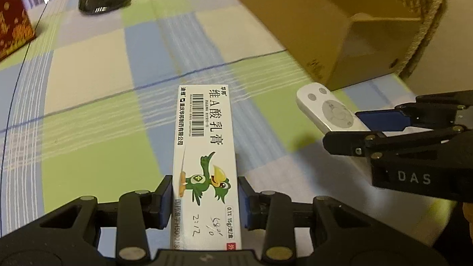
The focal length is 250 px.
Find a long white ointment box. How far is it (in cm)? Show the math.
Location: (204, 141)
Endpoints: (172, 167), (236, 167)
Span in the image = 236 − 172 = 64 px
Real span ≈ 3.7 cm
Distance from the camera = focal length × real span ÷ span in the image = 250 × 3.7 ÷ 64 = 14.5 cm
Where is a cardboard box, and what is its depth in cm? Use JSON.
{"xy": [320, 13], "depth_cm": 29.1}
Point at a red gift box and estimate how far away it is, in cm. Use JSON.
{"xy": [3, 15], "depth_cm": 33.9}
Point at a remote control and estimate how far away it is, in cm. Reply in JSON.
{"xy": [327, 111], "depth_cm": 19.2}
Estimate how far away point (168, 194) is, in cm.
12.5
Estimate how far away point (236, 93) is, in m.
0.342
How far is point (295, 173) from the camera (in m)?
0.266
